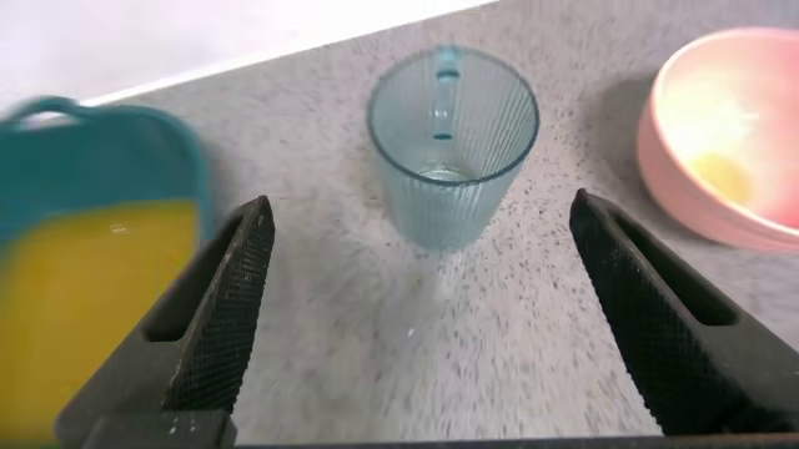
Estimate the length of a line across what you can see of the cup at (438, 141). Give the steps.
Actual size ≈ 8.2 cm
Opposite edges: (367, 106), (513, 179)
Apparent size = sqrt((513 - 367)^2 + (179 - 106)^2) = 163 px
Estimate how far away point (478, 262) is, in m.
0.278
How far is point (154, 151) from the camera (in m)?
0.268
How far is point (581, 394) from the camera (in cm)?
23.9
